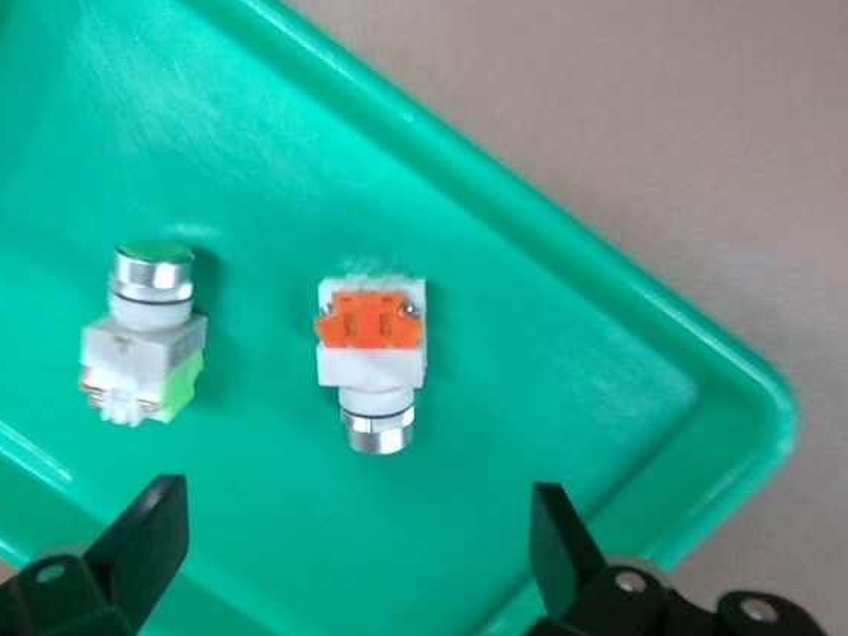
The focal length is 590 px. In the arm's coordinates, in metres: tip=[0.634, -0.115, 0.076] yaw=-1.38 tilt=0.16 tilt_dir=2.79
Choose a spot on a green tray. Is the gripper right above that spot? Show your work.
Green tray: pixel (112, 91)
Spot straight below the gripper: (378, 438)
Error right in the image ≈ -0.096 m
Error up in the image ≈ 0.124 m
Image right, in the arm's axes = (cos(yaw), sin(yaw)) = (cos(-1.38), sin(-1.38)) = (0.190, -0.982)
Image up, in the arm's axes = (-sin(yaw), cos(yaw)) = (0.982, 0.190)
Move = error right × image right + error up × image up = -0.096 × (0.190, -0.982) + 0.124 × (0.982, 0.190) = (0.104, 0.118) m
New position = tip + move = (0.634, -0.115) + (0.104, 0.118) = (0.738, 0.003) m
Distance to move = √(0.104² + 0.118²) = 0.157 m
Lined up (within 0.02 m)? 0.157 ≥ 0.02, so no
